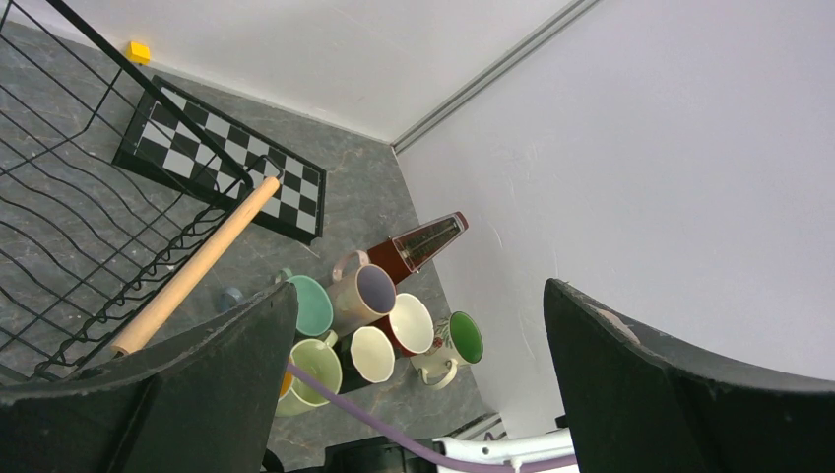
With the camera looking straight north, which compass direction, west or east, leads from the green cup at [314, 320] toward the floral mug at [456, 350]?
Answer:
east
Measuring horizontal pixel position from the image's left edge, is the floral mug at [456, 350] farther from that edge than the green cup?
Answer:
yes
